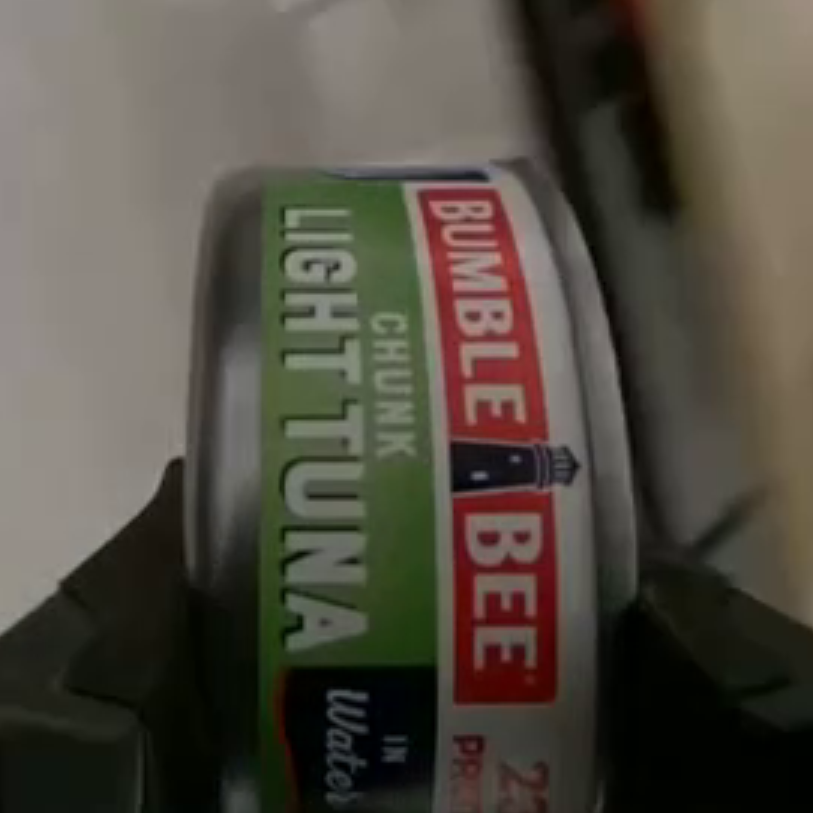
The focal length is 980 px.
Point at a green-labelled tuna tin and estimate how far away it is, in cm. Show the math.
Pixel: (412, 517)
Edges: (184, 517), (634, 517)
Size in the image = 634 - 184 = 450 px
Physical size ≈ 3.8 cm
Depth = focal length * physical size / size in the image = 980 * 3.8 / 450 = 8.3 cm
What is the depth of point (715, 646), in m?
0.065
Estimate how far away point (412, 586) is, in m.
0.076
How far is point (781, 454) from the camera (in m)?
0.277
